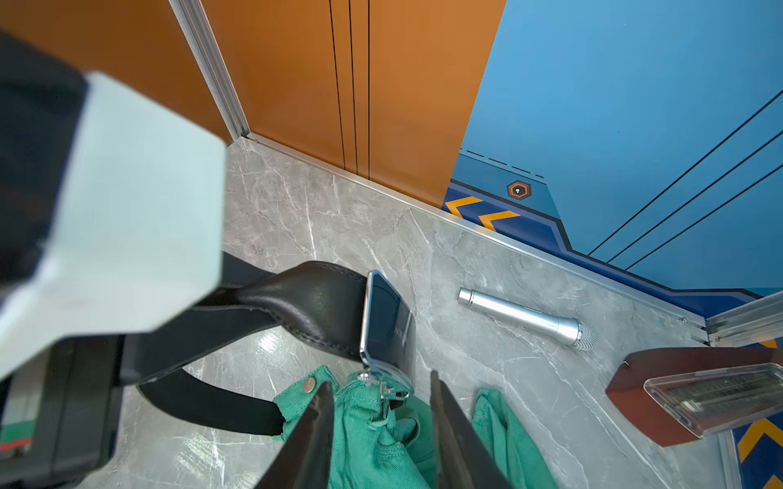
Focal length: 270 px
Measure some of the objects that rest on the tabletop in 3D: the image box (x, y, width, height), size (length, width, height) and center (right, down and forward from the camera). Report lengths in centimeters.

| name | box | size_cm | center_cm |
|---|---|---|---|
| silver microphone | [458, 288, 139, 62] | [23.0, 3.8, 4.7] | [23.7, 12.6, 50.9] |

